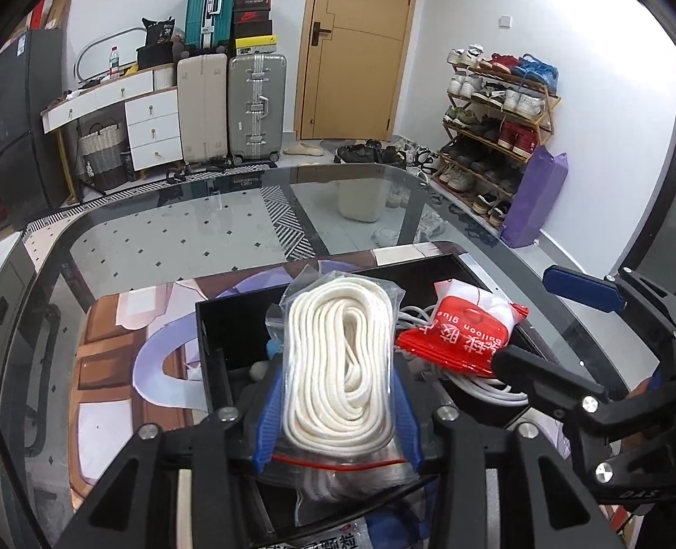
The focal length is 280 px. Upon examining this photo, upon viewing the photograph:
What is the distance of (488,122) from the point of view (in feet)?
4.152

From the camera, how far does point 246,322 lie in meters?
0.152

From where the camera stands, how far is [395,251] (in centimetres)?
31.2

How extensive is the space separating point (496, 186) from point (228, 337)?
1551mm

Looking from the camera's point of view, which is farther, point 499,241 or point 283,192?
point 283,192

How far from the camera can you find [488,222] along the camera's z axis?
139.4 cm

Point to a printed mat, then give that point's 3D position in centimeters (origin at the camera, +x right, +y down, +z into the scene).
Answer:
(109,372), at (-18.1, 7.5, 15.4)

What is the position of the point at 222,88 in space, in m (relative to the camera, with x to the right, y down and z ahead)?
(-0.670, -1.094, 1.257)

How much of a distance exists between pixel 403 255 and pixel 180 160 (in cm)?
173.2

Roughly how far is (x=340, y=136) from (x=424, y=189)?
2.025 m

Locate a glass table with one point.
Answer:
(168, 241)

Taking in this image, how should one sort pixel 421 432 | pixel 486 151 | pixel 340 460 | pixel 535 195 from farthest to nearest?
1. pixel 486 151
2. pixel 535 195
3. pixel 340 460
4. pixel 421 432

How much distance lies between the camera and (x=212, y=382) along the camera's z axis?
0.105 meters

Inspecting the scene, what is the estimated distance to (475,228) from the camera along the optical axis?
1.376 feet

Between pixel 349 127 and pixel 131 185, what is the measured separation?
179.9 cm

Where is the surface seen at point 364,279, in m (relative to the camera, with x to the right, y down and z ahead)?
(0.013, 0.002, 0.138)

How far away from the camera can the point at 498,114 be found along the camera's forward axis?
3.965 feet

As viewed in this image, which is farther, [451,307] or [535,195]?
[535,195]

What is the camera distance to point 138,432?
57mm

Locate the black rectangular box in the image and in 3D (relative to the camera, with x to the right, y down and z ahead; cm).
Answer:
[232, 331], at (-6.1, 3.3, 15.0)
